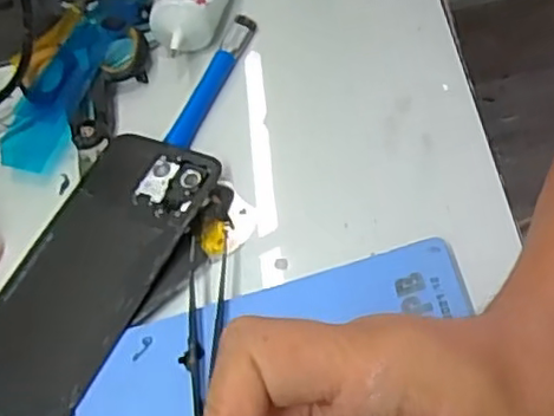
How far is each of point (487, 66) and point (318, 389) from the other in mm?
1358

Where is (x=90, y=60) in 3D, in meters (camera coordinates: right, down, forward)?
(-0.109, -0.091, 0.470)

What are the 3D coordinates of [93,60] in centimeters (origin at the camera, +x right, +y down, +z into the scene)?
(-10.6, -9.1, 46.8)

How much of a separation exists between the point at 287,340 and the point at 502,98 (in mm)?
1308

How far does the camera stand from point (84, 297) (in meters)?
0.371

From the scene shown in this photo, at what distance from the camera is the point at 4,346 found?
37.1 cm

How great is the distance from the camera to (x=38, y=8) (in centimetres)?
52.1

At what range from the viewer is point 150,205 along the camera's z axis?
1.298ft

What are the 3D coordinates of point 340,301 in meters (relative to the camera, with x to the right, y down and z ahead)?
(0.033, 0.045, 0.338)

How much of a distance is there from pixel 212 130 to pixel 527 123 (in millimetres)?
1023

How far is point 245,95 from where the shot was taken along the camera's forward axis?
1.607 feet

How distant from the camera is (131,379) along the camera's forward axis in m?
0.344

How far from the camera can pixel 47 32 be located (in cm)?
50.7

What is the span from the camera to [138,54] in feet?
1.576

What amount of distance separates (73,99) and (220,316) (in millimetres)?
186

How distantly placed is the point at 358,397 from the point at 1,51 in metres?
0.402

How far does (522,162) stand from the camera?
1.344 metres
